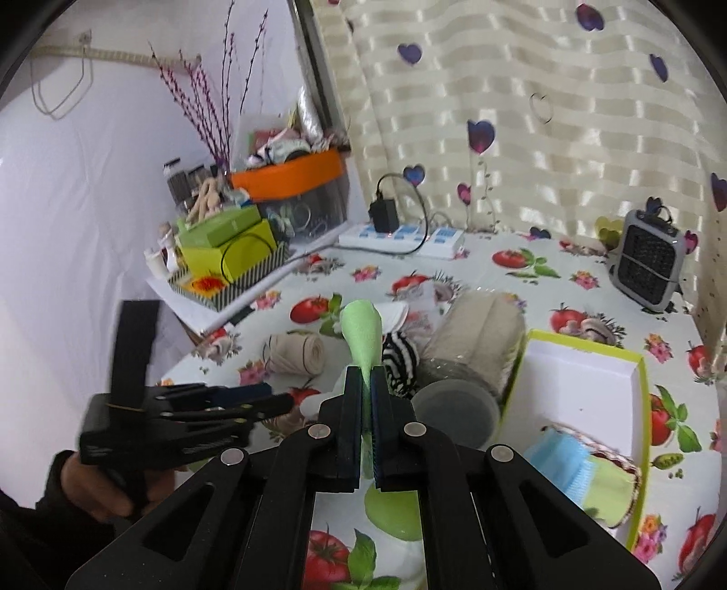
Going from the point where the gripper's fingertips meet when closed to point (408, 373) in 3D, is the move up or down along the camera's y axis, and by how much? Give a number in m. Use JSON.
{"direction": "down", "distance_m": 0.021}

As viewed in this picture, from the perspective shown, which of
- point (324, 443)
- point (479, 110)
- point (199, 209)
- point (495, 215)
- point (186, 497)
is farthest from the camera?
point (199, 209)

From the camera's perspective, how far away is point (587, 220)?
0.380 metres

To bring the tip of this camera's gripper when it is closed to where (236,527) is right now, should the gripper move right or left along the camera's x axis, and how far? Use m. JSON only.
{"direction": "left", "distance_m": 0.031}

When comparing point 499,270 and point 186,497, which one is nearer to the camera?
point 186,497

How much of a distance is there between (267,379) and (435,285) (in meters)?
0.277

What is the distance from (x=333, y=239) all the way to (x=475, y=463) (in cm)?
64.9

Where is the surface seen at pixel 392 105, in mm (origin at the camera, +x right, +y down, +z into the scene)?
(62, -403, 457)

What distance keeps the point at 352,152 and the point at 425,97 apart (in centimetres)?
23.5

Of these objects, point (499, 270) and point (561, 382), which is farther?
point (499, 270)

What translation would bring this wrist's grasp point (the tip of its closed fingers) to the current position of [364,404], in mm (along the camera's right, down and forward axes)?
(0, 3, -22)

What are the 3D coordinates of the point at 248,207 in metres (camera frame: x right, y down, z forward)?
(-0.278, -0.239, 0.616)

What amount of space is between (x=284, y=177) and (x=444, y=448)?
607 millimetres

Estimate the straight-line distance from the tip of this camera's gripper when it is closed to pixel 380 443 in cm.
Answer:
5.4

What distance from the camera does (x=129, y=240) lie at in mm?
787

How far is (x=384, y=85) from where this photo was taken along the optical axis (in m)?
0.435

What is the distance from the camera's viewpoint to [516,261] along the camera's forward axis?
1.406ft

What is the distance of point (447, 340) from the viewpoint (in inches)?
9.50

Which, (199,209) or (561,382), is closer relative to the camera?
(561,382)

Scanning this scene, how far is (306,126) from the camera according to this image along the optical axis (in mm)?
591

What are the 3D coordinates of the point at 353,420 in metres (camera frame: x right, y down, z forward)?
(-0.003, 0.038, 0.086)

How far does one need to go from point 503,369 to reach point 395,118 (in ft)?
1.671

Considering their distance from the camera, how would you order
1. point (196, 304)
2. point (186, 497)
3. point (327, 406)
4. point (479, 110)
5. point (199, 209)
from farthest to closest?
1. point (199, 209)
2. point (196, 304)
3. point (479, 110)
4. point (327, 406)
5. point (186, 497)

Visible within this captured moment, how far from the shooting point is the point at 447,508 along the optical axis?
1.86 inches

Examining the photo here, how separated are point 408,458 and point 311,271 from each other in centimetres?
50.1

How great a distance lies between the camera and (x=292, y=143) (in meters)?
0.565

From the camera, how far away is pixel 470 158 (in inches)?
17.75
